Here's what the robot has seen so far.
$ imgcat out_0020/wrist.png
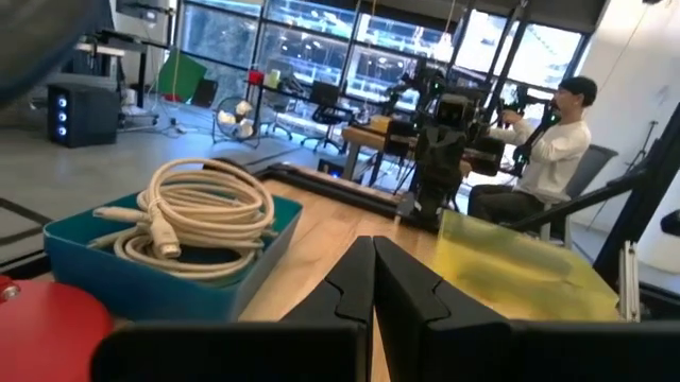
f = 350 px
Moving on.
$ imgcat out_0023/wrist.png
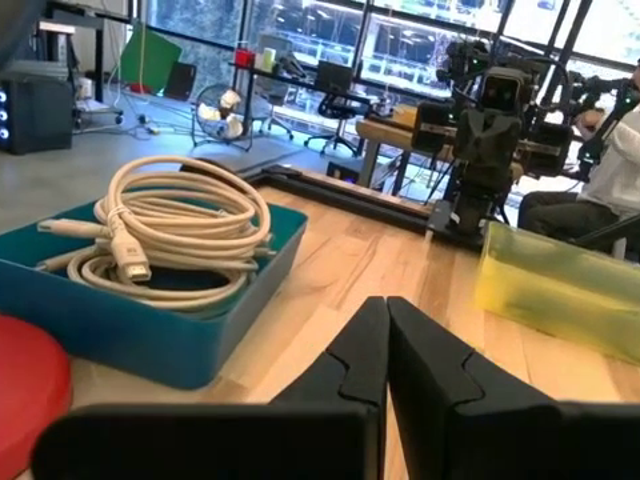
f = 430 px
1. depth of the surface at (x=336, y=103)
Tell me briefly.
Looks like 470cm.
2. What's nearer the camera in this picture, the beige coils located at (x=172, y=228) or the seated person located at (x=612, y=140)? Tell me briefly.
The beige coils is nearer.
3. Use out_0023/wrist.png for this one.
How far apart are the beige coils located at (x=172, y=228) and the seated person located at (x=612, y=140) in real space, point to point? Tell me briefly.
Close to 212cm.
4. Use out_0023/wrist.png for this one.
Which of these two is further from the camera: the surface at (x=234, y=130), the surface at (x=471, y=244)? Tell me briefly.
I'd go with the surface at (x=234, y=130).
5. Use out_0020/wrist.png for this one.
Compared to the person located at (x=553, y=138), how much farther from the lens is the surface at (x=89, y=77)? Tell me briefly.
140cm.
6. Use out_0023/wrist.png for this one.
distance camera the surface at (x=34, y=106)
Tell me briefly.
328cm or so.
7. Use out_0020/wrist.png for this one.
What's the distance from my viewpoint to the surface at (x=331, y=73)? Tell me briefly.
The depth is 495cm.
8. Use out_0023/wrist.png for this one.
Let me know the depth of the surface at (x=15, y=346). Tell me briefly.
I'd estimate 29cm.
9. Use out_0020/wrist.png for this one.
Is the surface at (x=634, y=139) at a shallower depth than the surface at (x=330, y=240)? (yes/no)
No.
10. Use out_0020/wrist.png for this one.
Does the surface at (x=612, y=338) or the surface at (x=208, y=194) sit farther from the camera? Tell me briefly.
The surface at (x=208, y=194) is deeper.
